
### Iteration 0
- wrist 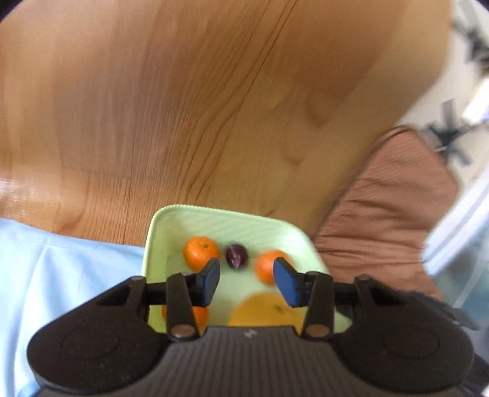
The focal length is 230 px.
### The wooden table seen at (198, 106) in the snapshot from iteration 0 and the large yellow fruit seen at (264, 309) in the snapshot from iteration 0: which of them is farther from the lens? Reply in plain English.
Ranking the wooden table seen at (198, 106) in the snapshot from iteration 0 and the large yellow fruit seen at (264, 309) in the snapshot from iteration 0 by depth, the farther comes out as the wooden table.


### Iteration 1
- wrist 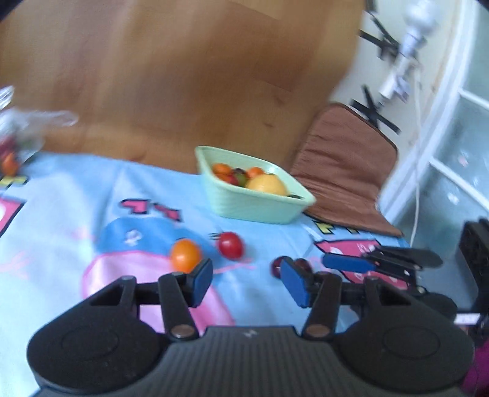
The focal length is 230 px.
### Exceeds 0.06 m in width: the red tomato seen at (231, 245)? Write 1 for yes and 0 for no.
0

